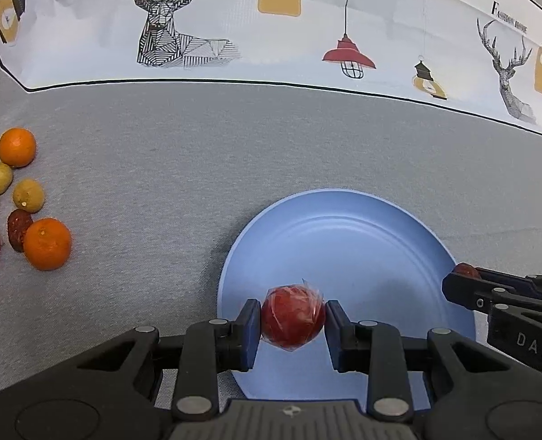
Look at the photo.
the surface at column 361, row 50 depth (from camera):
42.7 centimetres
depth reading for the surface at column 207, row 226:
25.5 centimetres
distance to the surface at column 475, row 92 minus distance to the surface at column 46, row 221:
28.6 centimetres
larger camera distance the surface at column 368, row 142 or the surface at column 191, row 223:
The surface at column 368, row 142
